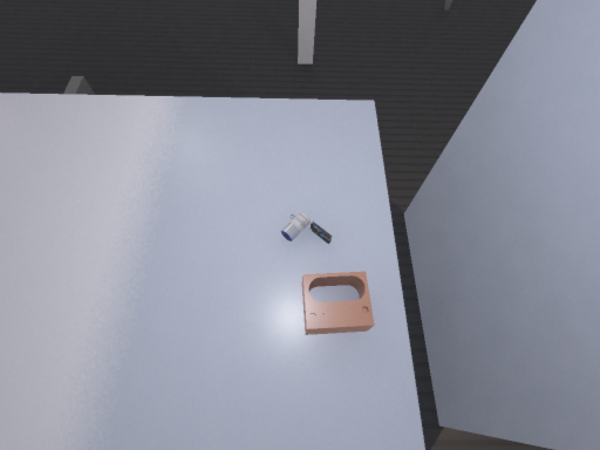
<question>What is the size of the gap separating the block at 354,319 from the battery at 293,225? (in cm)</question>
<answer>9.3</answer>
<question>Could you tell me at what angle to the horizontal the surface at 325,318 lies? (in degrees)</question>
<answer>0</answer>
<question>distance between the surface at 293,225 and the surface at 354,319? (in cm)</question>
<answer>23.0</answer>
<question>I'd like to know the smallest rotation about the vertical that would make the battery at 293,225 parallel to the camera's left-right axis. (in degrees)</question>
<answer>49</answer>
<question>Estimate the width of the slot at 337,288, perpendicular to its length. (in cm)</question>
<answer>4.8</answer>
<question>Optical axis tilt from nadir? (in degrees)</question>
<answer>28</answer>
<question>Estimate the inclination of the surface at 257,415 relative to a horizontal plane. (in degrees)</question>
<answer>0</answer>
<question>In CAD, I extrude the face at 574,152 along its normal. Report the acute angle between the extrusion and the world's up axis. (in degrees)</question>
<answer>90</answer>
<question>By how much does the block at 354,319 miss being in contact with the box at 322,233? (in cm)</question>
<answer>8.6</answer>
